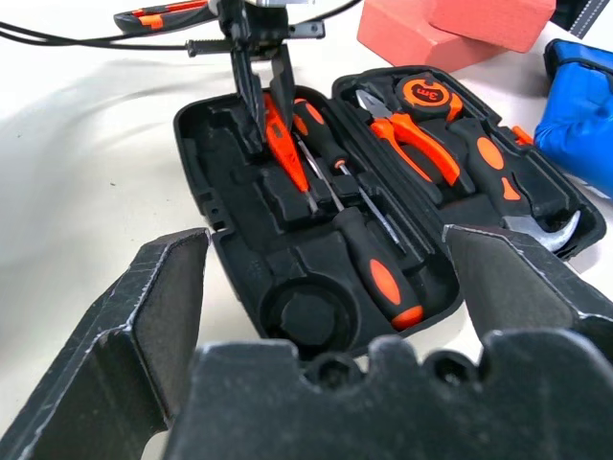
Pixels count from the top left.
the spot at [326, 296] or the spot at [36, 160] farther away	The spot at [36, 160].
the spot at [58, 265] range from camera	23.4 cm.
lens-to-spot at [274, 218] distance	26.6 cm.
camera-to-spot at [554, 230] distance	28.8 cm.
depth to the spot at [456, 135]	33.2 cm.
depth reading for the spot at [145, 85]	36.0 cm.
